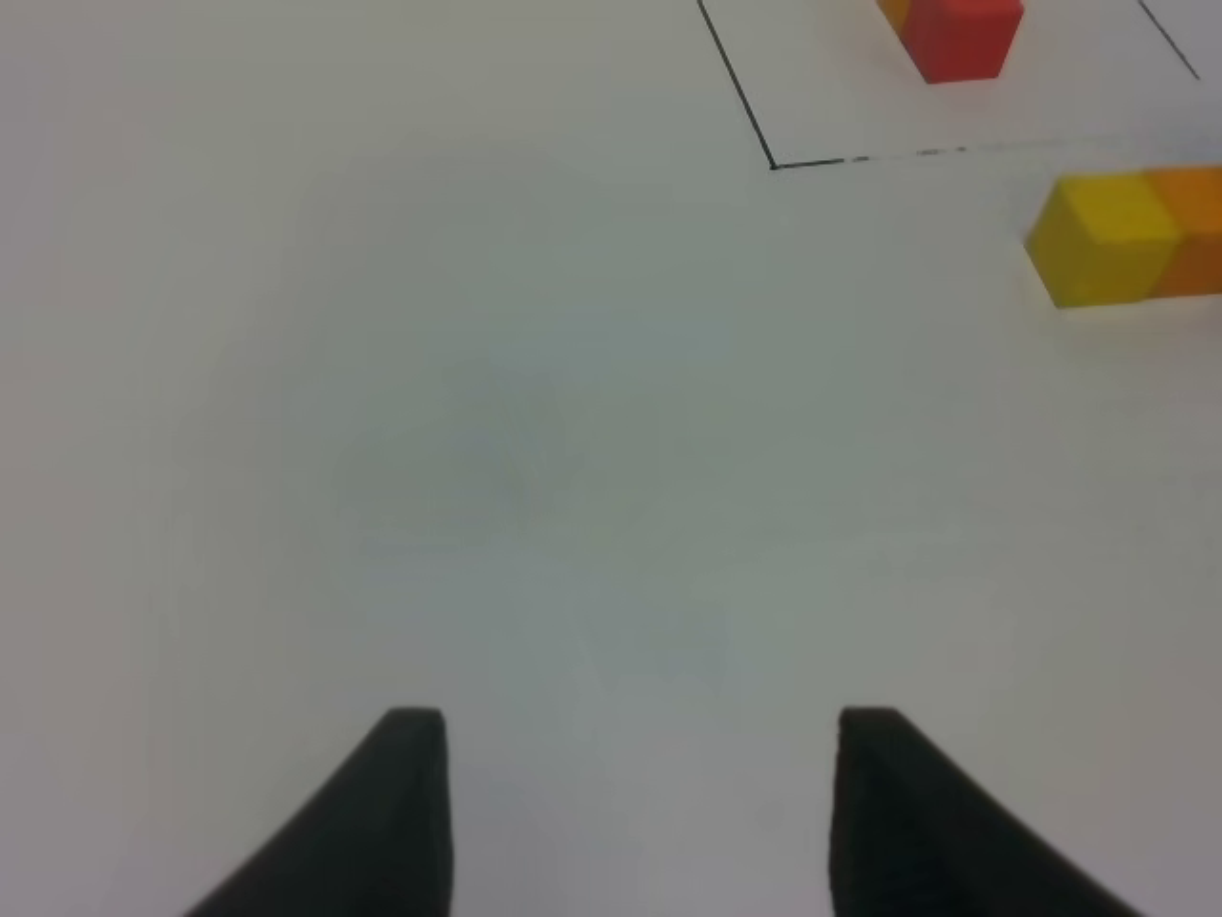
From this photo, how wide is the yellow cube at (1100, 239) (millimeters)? Approximately 63 millimeters
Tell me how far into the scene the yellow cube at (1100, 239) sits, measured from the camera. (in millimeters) Approximately 476 millimeters
